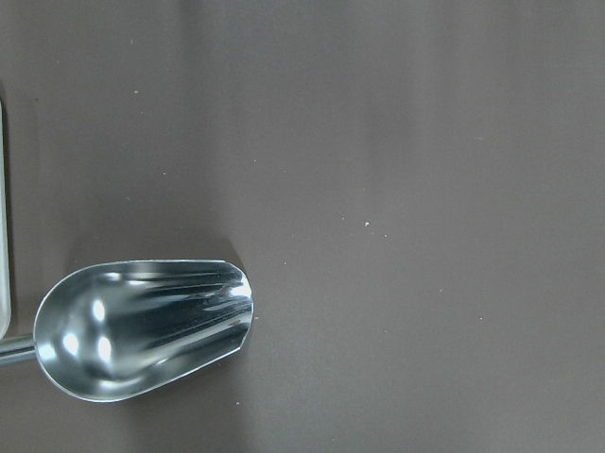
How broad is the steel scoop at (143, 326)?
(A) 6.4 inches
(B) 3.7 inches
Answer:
(B) 3.7 inches
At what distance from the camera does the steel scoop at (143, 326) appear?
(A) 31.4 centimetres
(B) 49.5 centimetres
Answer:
(A) 31.4 centimetres
